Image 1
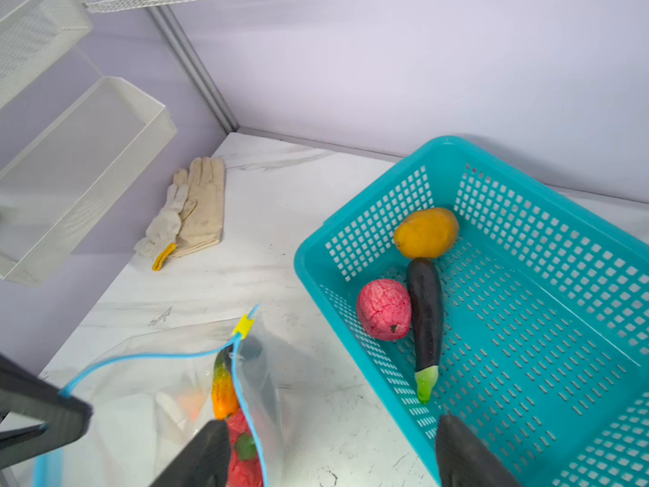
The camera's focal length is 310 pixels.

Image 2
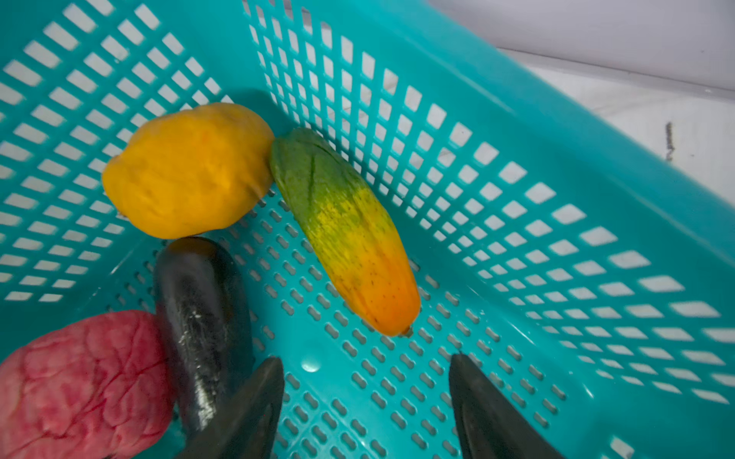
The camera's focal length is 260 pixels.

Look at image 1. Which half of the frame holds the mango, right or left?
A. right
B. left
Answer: A.
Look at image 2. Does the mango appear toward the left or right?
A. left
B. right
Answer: A.
